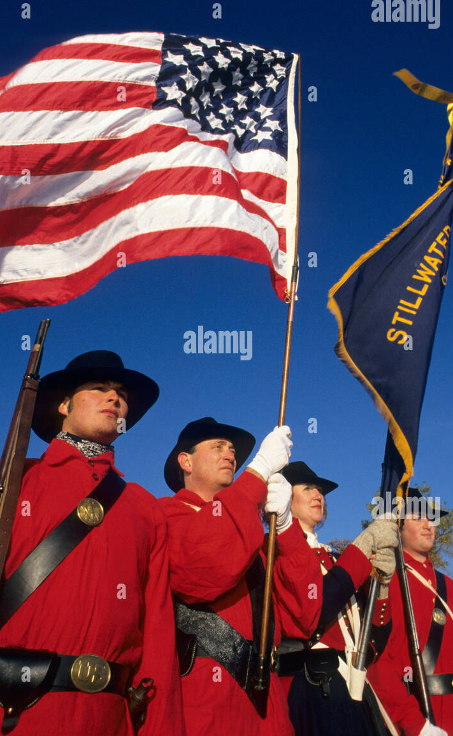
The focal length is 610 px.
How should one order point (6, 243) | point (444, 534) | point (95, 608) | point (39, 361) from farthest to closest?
point (444, 534) > point (6, 243) > point (39, 361) > point (95, 608)

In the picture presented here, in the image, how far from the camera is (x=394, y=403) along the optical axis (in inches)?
181

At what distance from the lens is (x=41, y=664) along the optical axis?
271cm

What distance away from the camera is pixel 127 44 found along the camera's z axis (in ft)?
16.5

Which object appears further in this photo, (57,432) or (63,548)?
(57,432)

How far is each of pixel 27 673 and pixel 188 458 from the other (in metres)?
2.29

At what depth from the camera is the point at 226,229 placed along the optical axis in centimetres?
457

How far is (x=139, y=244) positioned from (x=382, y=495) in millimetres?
2771

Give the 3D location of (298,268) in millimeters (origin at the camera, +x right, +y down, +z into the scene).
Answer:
(549, -755, 4652)

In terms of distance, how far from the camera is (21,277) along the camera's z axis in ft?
14.6

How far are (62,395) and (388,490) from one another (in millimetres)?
2631

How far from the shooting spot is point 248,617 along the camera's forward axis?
3.83 meters

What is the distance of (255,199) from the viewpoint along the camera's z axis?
4985 mm

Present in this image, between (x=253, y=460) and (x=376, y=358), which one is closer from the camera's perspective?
(x=253, y=460)

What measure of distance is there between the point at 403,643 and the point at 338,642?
3.54 feet

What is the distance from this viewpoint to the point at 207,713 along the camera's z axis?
3356mm

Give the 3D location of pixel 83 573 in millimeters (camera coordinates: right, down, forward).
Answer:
(-729, 1041, 3071)

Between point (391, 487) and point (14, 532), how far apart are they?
9.61ft

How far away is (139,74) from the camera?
4.97 m

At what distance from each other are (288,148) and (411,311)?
5.57 ft

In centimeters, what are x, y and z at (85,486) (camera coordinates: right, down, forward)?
(-82, 68, 349)

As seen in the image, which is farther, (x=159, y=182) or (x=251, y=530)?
(x=159, y=182)

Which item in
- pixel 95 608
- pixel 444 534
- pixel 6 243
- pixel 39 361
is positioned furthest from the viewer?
pixel 444 534
